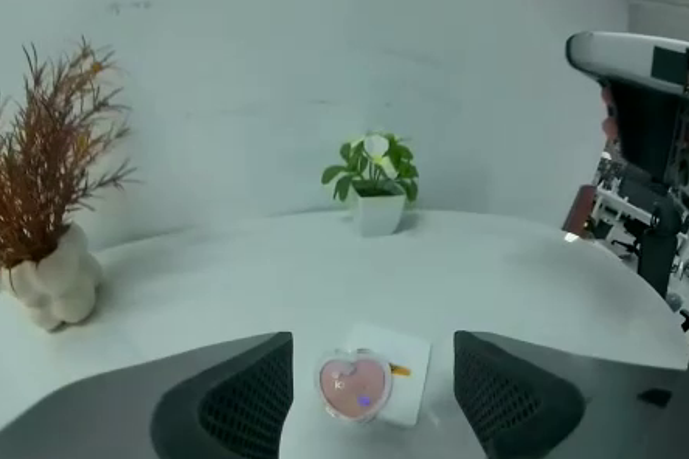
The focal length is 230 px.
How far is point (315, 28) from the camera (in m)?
0.27
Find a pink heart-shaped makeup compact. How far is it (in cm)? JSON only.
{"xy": [353, 385], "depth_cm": 14.7}
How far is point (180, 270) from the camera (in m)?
0.24
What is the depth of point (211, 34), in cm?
21.2
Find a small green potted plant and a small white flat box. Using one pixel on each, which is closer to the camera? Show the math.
Small green potted plant: pixel (373, 180), depth ~ 31.2 cm
Small white flat box: pixel (405, 368), depth ~ 16.7 cm
Compare the depths: 16.7 < 31.2
Closer: small white flat box
